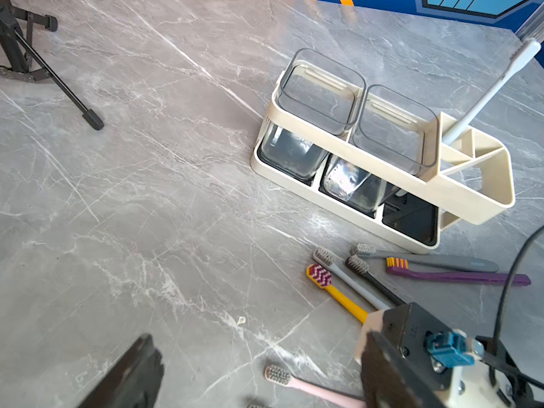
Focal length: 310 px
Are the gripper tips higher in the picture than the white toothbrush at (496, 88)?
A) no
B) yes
A) no
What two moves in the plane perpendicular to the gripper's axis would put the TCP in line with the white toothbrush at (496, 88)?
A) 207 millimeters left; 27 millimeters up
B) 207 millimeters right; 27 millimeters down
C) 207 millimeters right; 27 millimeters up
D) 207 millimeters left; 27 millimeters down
C) 207 millimeters right; 27 millimeters up
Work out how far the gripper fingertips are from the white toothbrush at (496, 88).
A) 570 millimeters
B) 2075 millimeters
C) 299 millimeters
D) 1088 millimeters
C) 299 millimeters
